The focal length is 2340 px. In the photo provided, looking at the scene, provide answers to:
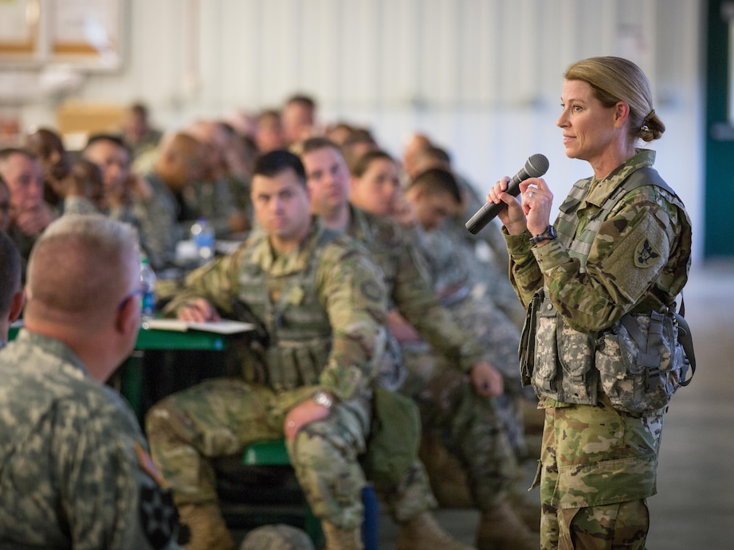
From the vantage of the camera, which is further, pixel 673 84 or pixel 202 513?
pixel 673 84

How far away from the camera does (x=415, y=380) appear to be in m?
9.17

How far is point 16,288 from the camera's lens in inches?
192

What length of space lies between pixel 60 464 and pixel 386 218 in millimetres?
6229

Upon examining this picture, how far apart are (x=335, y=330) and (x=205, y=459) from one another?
648 millimetres

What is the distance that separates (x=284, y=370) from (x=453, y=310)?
111 inches

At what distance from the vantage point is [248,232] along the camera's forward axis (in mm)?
15774

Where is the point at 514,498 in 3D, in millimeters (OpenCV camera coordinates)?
(545, 828, 8663)

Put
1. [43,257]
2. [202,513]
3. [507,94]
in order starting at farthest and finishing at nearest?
[507,94] > [202,513] > [43,257]

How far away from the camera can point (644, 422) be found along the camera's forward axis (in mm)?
5260

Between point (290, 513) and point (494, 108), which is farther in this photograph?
point (494, 108)

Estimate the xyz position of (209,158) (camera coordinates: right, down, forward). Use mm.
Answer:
(-1105, -815, 16380)

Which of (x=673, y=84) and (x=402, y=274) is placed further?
(x=673, y=84)

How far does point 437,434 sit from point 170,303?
1.36m

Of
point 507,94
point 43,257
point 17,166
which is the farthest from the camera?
point 507,94

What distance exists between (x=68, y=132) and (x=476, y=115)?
4.60 metres

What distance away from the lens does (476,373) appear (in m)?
8.56

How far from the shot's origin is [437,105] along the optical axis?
26334 millimetres

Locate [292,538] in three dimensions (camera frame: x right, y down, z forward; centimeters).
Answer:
(-22, 78, 690)

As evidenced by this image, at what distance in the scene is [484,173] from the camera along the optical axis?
26480mm

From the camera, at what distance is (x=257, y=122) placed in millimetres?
21771

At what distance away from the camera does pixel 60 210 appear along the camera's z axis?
11.3 m

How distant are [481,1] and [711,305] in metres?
6.26
